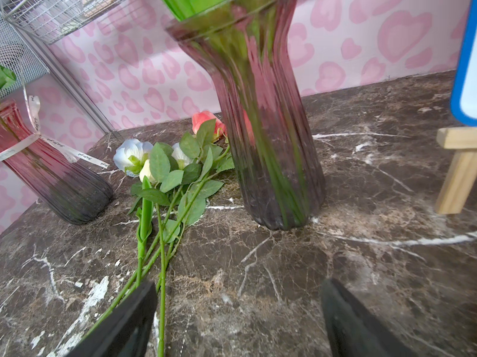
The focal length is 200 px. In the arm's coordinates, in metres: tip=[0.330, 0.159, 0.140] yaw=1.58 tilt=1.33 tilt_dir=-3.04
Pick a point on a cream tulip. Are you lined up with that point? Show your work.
Cream tulip: at (146, 173)
Spot straight below the gripper: (286, 352)
Offset right in the image ≈ -0.202 m
Offset up in the image ≈ 0.245 m
Image right, in the arm's axes = (cos(yaw), sin(yaw)) = (cos(1.58), sin(1.58)) = (-0.009, 1.000)
Image up, in the arm's axes = (-sin(yaw), cos(yaw)) = (-1.000, -0.009)
Move = offset right * image right + offset up * image up = -0.202 * (-0.009, 1.000) + 0.245 * (-1.000, -0.009) = (-0.243, -0.204) m
New position = tip + move = (0.330, 0.159) + (-0.243, -0.204) = (0.087, -0.045) m
Length of the move = sqrt((-0.243)^2 + (-0.204)^2) = 0.317 m
Lined up (within 0.02 m)? 0.317 >= 0.02, so no
